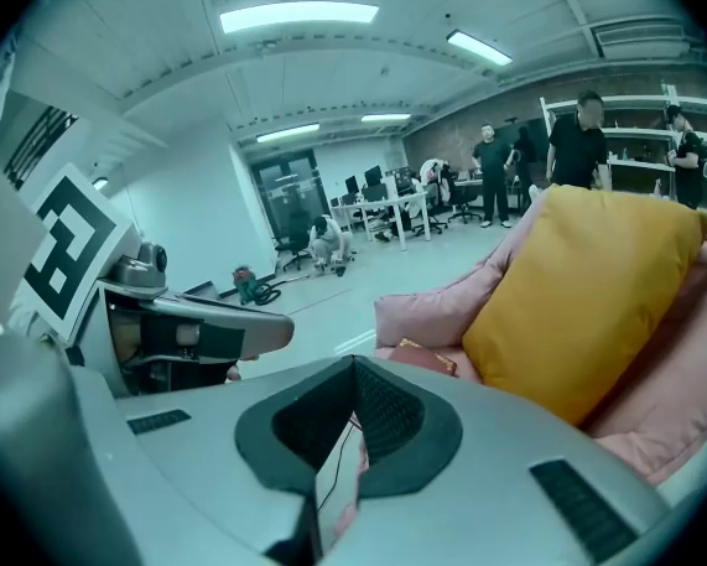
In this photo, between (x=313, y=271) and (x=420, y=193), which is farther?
(x=313, y=271)

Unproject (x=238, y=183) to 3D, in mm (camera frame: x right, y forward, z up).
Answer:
(-1741, 2336, 1461)

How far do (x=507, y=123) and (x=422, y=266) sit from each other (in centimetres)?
307.1

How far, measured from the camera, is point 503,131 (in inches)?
81.72

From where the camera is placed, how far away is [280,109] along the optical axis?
234.1 cm

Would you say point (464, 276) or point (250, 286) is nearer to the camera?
point (464, 276)

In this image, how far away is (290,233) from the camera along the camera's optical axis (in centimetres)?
318.5

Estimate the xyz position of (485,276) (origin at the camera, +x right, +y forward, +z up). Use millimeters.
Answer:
(385, 475, 14)

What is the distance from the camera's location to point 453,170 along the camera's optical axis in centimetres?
371.6

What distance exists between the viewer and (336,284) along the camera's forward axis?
219.9 cm

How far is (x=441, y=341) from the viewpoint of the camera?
521mm

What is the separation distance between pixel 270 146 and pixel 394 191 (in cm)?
345.8

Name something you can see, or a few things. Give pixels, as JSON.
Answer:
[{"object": "book", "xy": [425, 357]}]

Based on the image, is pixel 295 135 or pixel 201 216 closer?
pixel 201 216

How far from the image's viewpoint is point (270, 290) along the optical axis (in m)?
2.361

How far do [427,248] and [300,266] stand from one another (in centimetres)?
203.3

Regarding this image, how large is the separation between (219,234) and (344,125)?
370.8 centimetres

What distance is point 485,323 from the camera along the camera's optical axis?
395 millimetres
